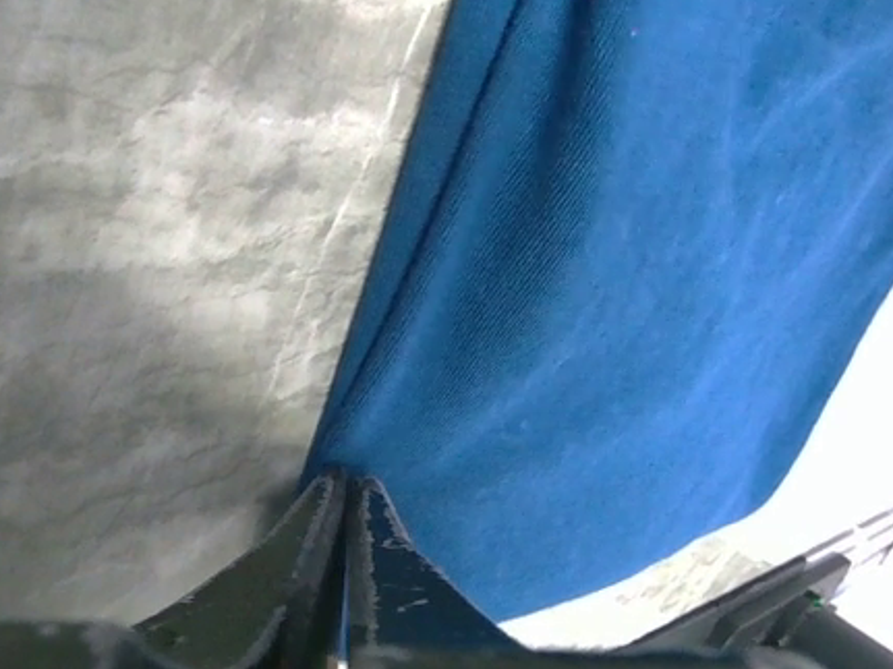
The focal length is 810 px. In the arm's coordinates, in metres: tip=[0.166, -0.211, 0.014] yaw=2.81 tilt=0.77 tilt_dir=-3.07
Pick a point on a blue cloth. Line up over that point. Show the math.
Blue cloth: at (703, 117)
Where the gripper would land: (328, 477)
Error right in the picture ≈ 0.079 m
Error up in the picture ≈ 0.056 m
Picture right, in the arm's axes = (cos(yaw), sin(yaw)) = (cos(2.81), sin(2.81)) = (-0.946, 0.326)
Picture up, in the arm's axes = (-sin(yaw), cos(yaw)) = (-0.326, -0.946)
Move = error right × picture right + error up × picture up = 0.079 × (-0.946, 0.326) + 0.056 × (-0.326, -0.946) = (-0.093, -0.027) m
New position = tip + move = (0.166, -0.211) + (-0.093, -0.027) = (0.073, -0.238) m
Length of the move = √((-0.093)² + (-0.027)²) = 0.097 m
Lined up before the move (within 0.02 m)? 0.097 ≥ 0.02, so no
